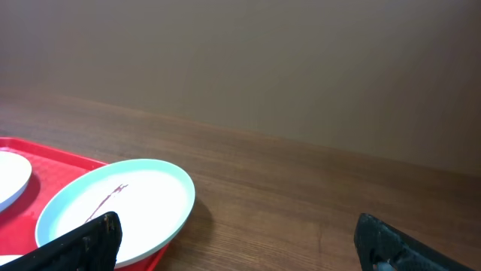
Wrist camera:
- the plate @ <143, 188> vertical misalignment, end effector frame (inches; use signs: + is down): +6
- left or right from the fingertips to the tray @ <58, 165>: left
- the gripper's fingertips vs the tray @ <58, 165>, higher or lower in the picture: lower
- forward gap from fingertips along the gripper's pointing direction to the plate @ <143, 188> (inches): 9
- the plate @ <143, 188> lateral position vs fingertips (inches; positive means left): +6
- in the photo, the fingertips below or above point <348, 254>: above
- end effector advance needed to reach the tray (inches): 11
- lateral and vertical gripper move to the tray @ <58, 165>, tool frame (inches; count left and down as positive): +12, +6
